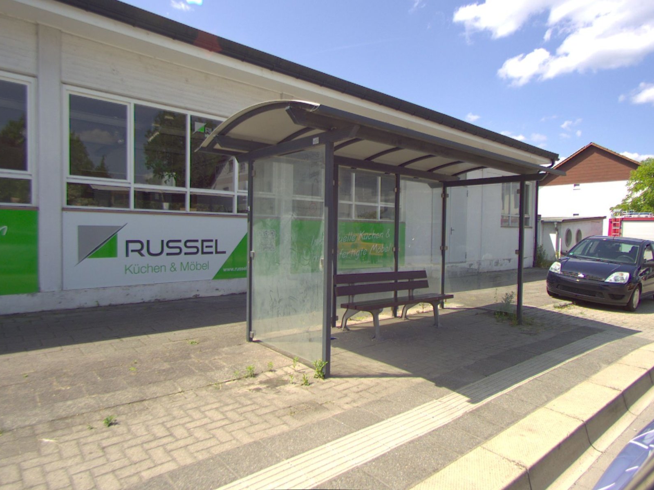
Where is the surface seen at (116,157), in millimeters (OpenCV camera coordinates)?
(-7300, -2944, 13839)

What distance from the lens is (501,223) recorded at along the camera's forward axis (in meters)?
16.0

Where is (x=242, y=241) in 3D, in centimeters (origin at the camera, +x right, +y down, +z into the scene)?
(-177, -8, 847)

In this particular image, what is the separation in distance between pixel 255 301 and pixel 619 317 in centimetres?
665

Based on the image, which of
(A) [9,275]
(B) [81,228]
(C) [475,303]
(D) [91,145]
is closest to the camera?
(A) [9,275]

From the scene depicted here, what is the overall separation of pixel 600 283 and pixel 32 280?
33.8ft

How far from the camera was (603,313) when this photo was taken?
7836mm

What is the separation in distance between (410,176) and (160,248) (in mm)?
4739

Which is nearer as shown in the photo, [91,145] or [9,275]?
[9,275]

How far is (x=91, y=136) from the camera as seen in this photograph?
11.1 m

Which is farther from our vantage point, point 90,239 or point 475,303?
point 475,303

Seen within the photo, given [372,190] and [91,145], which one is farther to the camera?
[372,190]

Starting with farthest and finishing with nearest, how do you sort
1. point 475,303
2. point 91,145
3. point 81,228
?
point 91,145, point 475,303, point 81,228

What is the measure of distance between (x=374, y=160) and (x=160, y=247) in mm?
4166

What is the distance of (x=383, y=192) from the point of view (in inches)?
695

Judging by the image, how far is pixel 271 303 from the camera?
7.45 meters

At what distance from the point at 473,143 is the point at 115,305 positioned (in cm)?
601

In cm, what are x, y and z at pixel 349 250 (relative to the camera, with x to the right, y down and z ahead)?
(58, 14, 1057)

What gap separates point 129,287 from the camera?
7012mm

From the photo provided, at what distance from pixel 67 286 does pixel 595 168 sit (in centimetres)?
4230

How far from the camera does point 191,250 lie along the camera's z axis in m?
7.77

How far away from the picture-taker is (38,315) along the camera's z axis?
232 inches

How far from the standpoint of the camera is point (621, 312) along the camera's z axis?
312 inches
